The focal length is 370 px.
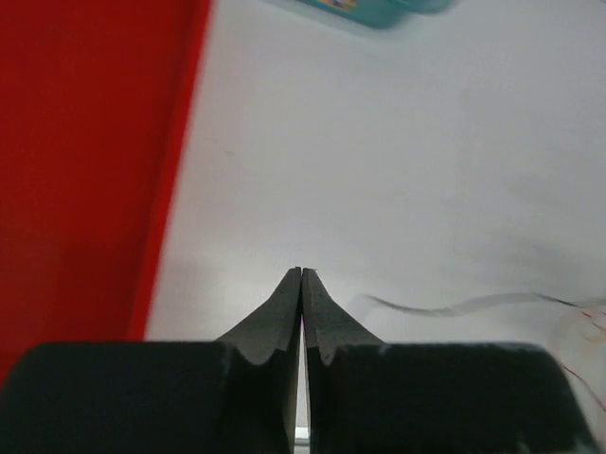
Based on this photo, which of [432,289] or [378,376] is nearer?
[378,376]

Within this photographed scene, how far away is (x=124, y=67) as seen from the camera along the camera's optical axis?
0.377 metres

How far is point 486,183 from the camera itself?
1.598ft

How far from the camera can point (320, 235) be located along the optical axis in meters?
0.419

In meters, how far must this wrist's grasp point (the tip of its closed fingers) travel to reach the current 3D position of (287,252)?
0.257

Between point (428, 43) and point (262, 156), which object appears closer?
point (262, 156)

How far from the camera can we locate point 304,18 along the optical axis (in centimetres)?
44.2

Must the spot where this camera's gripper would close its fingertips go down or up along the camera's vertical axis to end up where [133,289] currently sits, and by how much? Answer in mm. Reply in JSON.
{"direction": "down", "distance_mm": 34}

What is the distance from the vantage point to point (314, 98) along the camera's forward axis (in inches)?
17.11

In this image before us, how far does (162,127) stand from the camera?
1.243 feet

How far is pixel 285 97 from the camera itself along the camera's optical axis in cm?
42.5

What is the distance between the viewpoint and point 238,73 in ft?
1.356

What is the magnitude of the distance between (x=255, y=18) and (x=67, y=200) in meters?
0.289

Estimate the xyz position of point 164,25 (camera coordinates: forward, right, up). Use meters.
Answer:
(0.391, -0.131, 0.226)

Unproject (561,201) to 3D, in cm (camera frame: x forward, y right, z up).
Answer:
(51.8, 40.1, 5.1)

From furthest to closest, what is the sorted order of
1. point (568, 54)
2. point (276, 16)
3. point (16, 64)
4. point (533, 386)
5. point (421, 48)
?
point (568, 54), point (421, 48), point (276, 16), point (16, 64), point (533, 386)

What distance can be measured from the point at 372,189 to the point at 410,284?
0.406 feet

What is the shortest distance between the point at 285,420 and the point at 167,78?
40.1cm

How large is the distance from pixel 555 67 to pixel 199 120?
55.2 centimetres

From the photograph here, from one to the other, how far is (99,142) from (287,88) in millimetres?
210

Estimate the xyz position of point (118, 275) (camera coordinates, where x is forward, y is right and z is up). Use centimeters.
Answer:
(35.3, -16.1, -3.7)

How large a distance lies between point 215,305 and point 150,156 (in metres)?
0.164

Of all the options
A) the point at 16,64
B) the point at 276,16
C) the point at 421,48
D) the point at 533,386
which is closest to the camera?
the point at 533,386

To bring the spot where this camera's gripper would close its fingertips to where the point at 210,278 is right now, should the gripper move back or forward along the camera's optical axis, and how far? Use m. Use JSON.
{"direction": "forward", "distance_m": 0.232}

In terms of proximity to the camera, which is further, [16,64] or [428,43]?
[428,43]

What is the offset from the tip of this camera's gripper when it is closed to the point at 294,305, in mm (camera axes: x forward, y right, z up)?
(-49, 3, -2)

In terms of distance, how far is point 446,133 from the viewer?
47.9cm
